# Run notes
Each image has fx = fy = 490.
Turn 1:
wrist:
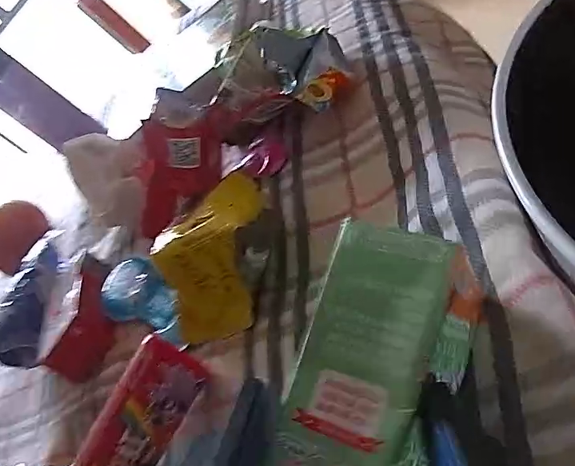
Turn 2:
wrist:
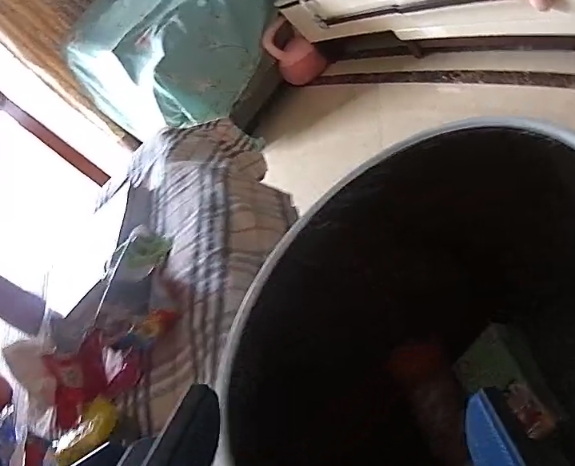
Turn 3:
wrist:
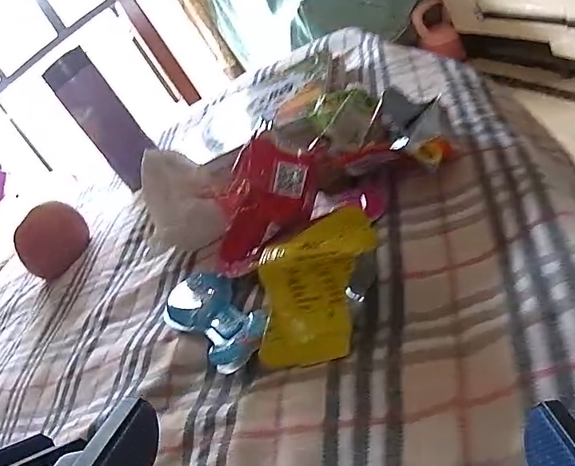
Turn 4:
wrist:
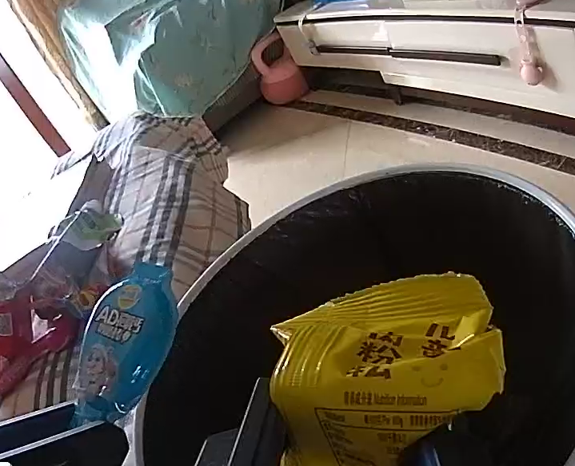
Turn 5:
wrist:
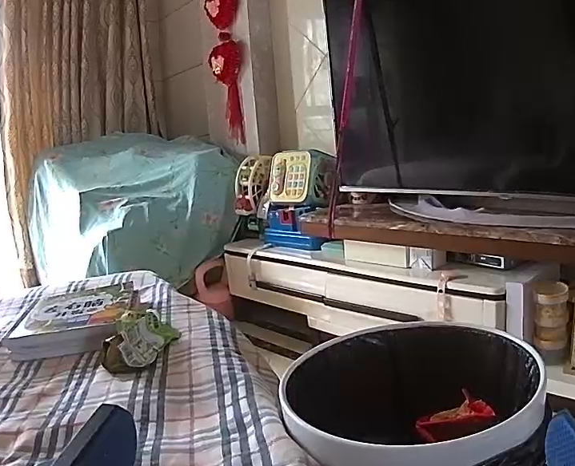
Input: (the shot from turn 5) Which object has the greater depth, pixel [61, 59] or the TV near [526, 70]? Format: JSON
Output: {"value": "pixel [61, 59]"}
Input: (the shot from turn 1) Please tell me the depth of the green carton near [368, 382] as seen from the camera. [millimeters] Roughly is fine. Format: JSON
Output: {"value_mm": 99}
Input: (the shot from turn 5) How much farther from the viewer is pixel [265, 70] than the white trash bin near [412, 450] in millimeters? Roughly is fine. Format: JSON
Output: {"value_mm": 1796}
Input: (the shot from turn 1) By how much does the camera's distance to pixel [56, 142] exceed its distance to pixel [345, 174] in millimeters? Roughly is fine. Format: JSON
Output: {"value_mm": 326}
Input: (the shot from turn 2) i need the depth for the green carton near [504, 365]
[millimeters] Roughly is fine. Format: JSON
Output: {"value_mm": 278}
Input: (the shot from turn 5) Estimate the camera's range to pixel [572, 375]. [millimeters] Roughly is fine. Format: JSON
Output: {"value_mm": 969}
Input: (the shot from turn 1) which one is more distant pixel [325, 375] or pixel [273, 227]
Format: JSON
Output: {"value": "pixel [273, 227]"}
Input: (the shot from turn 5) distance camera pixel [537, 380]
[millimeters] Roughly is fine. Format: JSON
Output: {"value_mm": 308}
